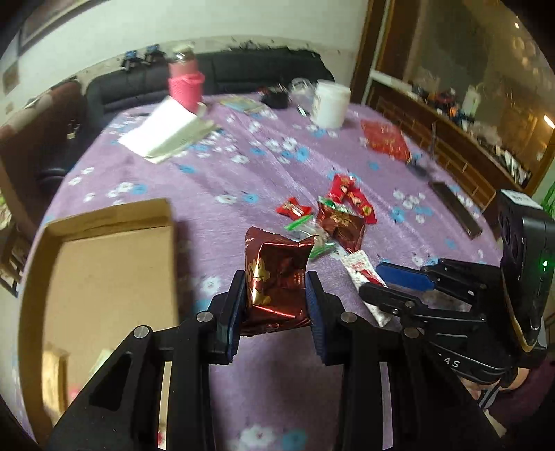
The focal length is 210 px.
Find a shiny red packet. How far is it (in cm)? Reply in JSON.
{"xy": [276, 260], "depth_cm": 10.8}
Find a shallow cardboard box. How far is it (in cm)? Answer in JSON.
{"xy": [101, 276], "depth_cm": 17.5}
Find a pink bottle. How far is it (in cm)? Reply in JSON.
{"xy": [186, 80], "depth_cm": 37.0}
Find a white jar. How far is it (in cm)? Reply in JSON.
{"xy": [332, 98], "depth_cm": 40.8}
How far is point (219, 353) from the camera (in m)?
0.064
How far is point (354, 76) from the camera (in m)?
1.306
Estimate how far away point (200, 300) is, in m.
0.184
